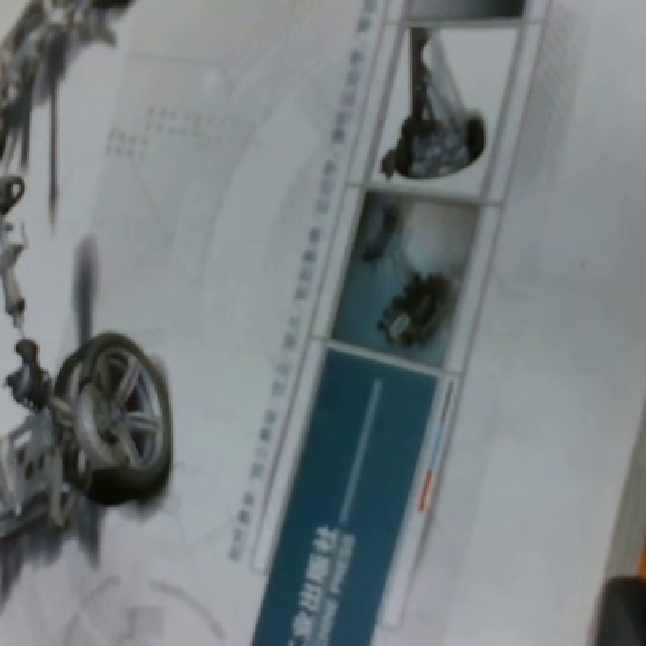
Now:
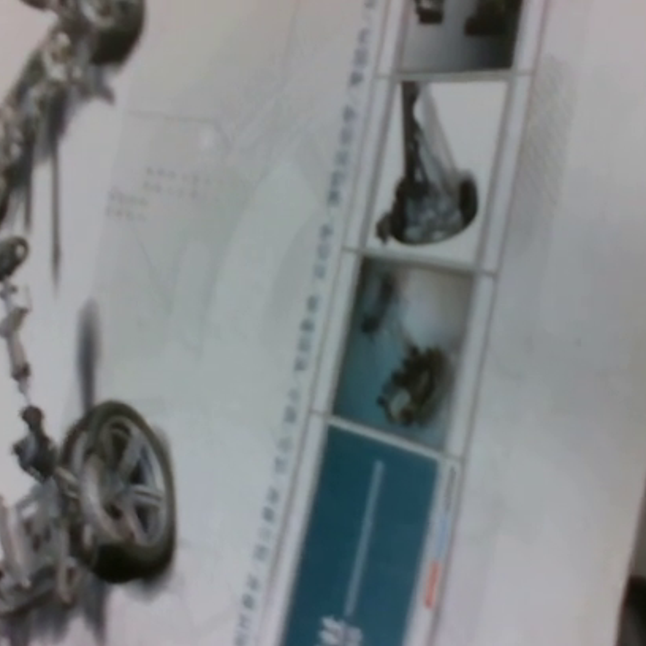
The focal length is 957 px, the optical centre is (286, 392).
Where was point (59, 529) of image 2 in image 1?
[53, 456]
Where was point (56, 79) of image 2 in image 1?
[56, 23]
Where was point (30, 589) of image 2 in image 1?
[22, 516]
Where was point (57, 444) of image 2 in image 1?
[52, 375]
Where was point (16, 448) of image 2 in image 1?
[10, 381]
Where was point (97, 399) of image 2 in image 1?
[94, 331]
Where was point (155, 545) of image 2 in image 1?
[151, 468]
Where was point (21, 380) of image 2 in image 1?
[15, 315]
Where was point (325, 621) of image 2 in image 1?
[319, 530]
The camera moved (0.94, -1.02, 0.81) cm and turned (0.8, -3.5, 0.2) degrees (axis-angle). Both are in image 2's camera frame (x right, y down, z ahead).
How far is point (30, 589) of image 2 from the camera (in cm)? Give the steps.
Same point in image 1: (22, 516)
Lens distortion: small
Without the rotation = (22, 516) rotated by (-0.8, 3.5, -0.2) degrees = (84, 528)
Disparity in y = 528 - 589 = -61 px
Pixels from centre = 528 - 392 = 136 px
Depth = (focal length * move down - pixels from centre * move ahead) / disparity = (957 * (-1.02) - 136 * 0.81) / (-61) = (-976.14 - 110.16) / (-61) = -1086.3 / (-61) = 17.8 cm
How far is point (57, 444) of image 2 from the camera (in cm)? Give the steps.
Same point in image 1: (52, 375)
Lens distortion: small
Without the rotation = (52, 375) rotated by (-0.8, 3.5, -0.2) degrees = (113, 389)
Disparity in x = 113 - 57 = 56 px
Pixels from centre = 113 - 286 = -173 px
Depth = (focal length * move right - pixels from centre * move ahead) / disparity = (957 * 0.94 - (-173) * 0.81) / 56 = (899.58 - (-140.13)) / 56 = 1039.71 / 56 = 18.6 cm
